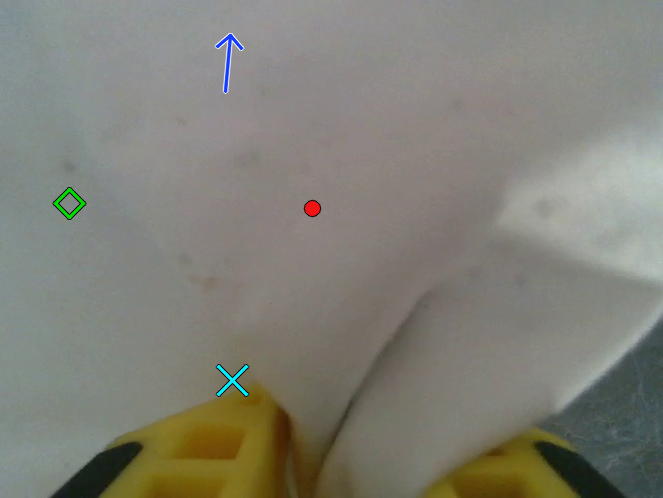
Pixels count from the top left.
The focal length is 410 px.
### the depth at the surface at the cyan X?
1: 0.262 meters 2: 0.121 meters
2: 0.121 meters

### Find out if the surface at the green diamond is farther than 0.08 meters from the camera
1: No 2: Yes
2: Yes

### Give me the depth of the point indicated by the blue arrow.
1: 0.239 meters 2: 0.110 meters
2: 0.110 meters

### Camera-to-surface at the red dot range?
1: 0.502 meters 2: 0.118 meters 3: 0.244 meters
2: 0.118 meters

